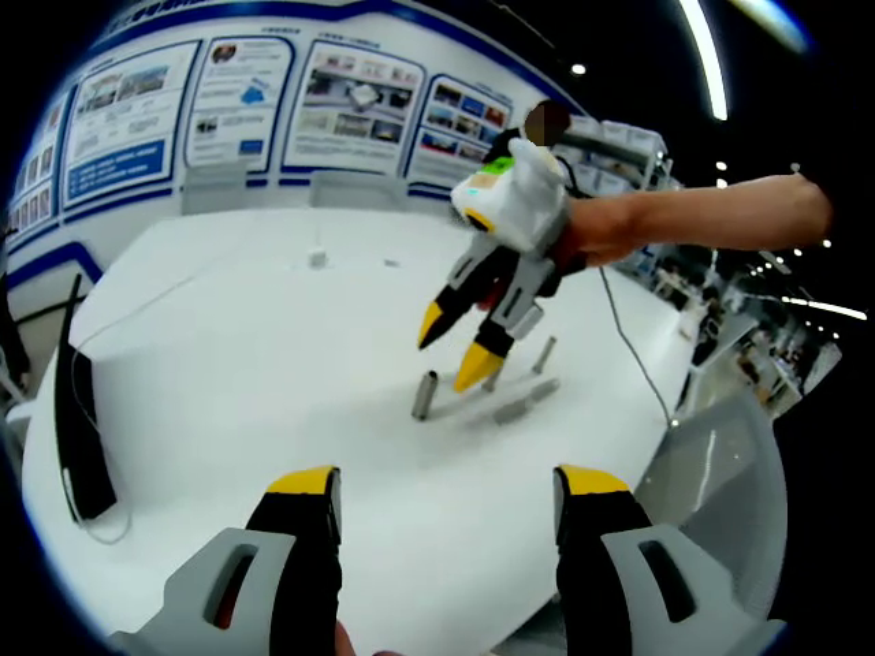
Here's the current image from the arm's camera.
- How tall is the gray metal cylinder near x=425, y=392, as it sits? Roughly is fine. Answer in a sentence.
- It's 57 mm tall.
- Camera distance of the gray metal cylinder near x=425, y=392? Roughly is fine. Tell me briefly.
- Looks like 260 mm.
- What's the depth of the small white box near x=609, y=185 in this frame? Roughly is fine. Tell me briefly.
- Looks like 2066 mm.
